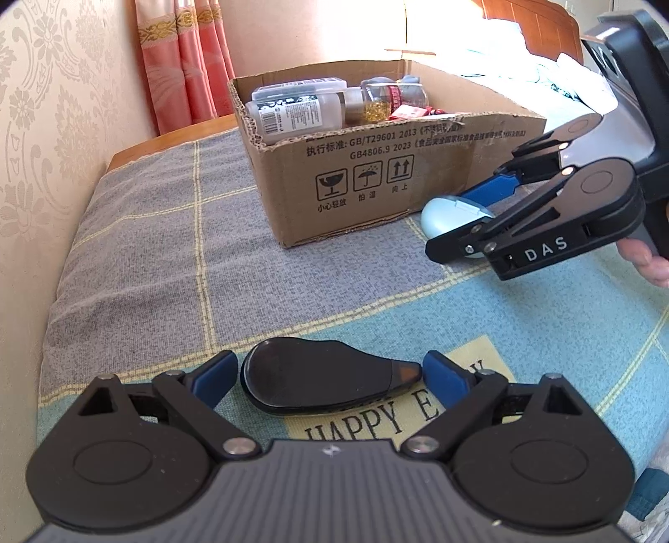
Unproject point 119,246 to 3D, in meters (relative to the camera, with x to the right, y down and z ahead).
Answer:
(-0.172, -0.027, 0.212)

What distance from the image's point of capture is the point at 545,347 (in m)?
0.154

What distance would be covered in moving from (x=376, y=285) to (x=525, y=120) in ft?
0.618

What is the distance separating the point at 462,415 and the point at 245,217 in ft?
0.696

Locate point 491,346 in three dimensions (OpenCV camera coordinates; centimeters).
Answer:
(9.2, 3.8, 15.9)

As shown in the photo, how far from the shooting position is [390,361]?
0.459 feet

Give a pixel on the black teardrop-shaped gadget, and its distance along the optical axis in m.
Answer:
(322, 382), 0.134 m

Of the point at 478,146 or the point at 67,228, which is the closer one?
the point at 478,146

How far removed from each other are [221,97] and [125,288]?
0.944 meters

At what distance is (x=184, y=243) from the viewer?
21.9 cm

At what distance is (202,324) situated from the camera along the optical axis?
0.576 ft

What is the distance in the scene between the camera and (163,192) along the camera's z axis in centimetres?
26.1

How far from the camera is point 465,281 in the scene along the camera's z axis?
0.189 meters

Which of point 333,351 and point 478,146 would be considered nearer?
point 333,351

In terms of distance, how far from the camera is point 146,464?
4.7 cm

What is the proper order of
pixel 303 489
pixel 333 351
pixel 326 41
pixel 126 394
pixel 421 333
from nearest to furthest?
pixel 303 489 → pixel 126 394 → pixel 333 351 → pixel 421 333 → pixel 326 41

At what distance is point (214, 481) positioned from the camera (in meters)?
0.047

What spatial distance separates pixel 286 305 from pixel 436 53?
4.733ft
